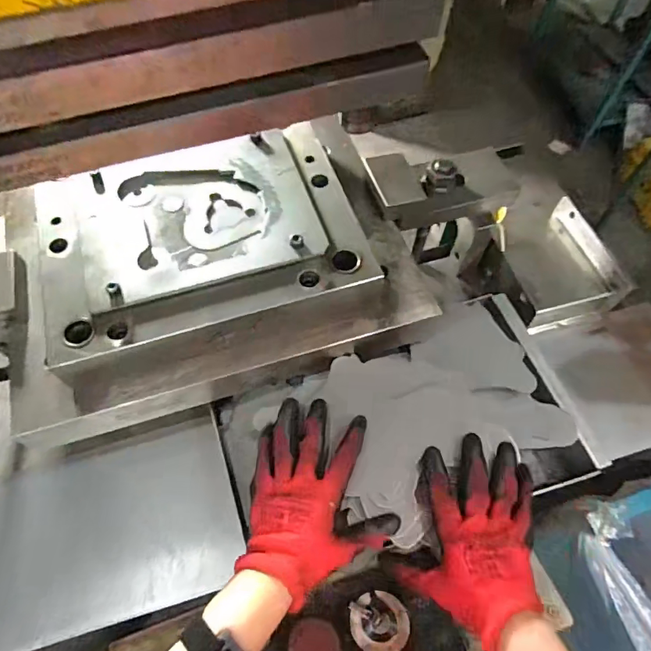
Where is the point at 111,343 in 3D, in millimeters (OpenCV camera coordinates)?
(-193, 18, 410)

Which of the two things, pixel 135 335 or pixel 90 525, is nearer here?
pixel 135 335

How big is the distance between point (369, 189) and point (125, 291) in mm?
317

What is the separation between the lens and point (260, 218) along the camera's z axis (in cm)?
49.2

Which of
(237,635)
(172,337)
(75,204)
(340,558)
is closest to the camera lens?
(237,635)

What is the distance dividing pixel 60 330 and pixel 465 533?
41.3 cm

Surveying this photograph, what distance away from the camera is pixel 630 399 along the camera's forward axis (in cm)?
65.4

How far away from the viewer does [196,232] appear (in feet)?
1.587

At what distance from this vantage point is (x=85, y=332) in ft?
1.391

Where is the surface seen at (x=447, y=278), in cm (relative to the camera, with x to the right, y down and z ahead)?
(17.6, -6.4, 70.5)

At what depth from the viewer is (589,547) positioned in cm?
86.8

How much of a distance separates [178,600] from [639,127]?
2.567m

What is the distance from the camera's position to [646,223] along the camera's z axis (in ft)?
6.916

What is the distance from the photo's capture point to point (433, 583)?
40.2 cm

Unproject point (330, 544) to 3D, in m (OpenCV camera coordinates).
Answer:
(0.003, 0.189, 0.387)

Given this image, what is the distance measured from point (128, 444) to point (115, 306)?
8.63 inches

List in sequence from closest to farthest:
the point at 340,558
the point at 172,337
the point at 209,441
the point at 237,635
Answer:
the point at 237,635 < the point at 340,558 < the point at 172,337 < the point at 209,441

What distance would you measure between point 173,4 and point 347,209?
33.2 centimetres

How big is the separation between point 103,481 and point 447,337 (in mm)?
451

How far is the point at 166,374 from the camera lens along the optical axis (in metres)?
0.455

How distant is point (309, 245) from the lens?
47.0cm

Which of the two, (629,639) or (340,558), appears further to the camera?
(629,639)

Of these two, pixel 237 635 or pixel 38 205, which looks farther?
pixel 38 205
